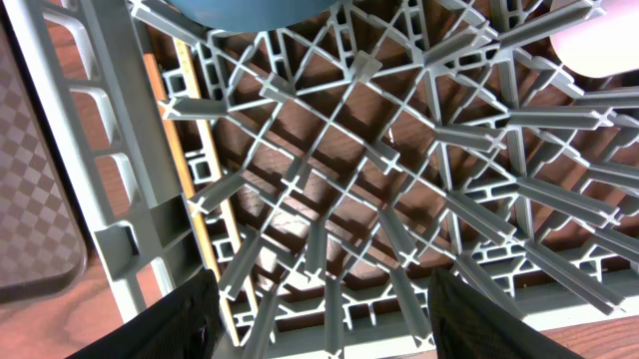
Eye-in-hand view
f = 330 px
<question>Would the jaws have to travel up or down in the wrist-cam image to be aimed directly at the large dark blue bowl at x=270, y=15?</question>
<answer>up</answer>
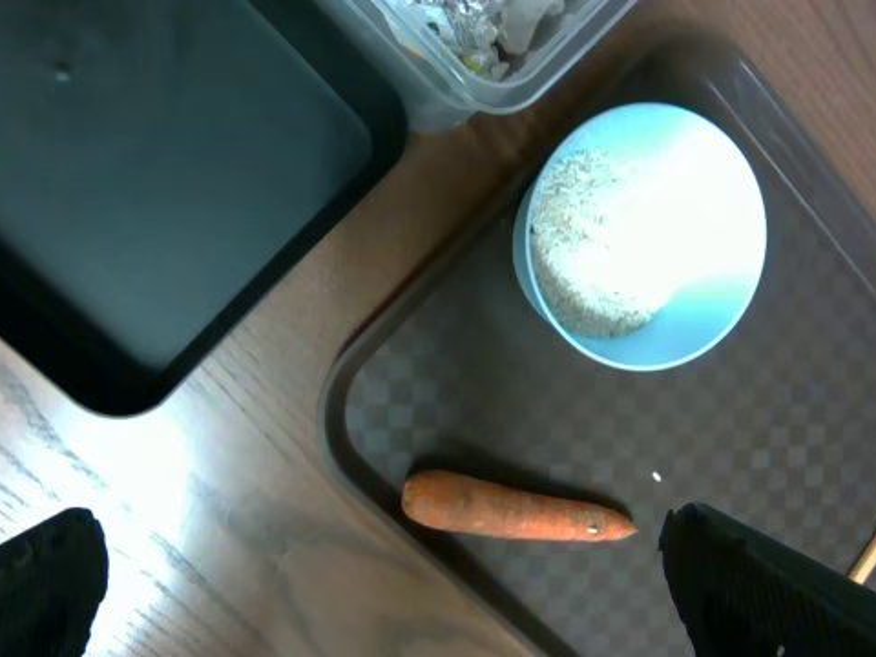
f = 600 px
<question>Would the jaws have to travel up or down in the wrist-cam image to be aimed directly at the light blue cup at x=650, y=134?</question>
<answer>up</answer>
